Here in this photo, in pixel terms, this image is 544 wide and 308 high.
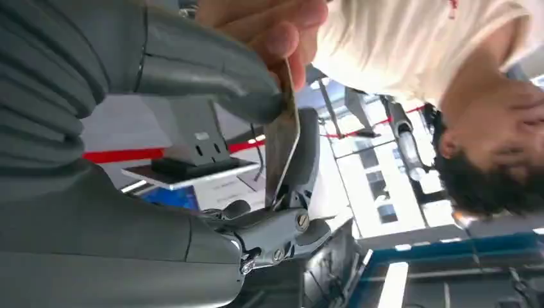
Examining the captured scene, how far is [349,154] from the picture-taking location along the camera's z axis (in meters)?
5.09

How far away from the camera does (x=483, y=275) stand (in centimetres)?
289.3

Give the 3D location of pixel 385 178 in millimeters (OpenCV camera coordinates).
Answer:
(1967, 386, 4806)

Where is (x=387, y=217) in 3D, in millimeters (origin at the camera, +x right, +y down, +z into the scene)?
(1974, 1057, 4765)

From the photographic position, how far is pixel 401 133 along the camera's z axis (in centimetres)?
159.3

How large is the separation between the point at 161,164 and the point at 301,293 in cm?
168.0

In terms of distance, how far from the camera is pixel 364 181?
4.96m

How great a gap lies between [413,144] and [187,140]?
4.041 ft

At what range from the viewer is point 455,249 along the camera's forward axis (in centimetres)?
311.7

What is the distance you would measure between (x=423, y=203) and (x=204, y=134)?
445.2 cm

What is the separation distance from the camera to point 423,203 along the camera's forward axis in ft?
14.82

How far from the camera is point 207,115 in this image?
1197 millimetres

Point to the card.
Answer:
[282,138]

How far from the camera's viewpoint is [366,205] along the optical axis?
193.45 inches

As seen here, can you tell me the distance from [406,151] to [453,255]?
2.34 m
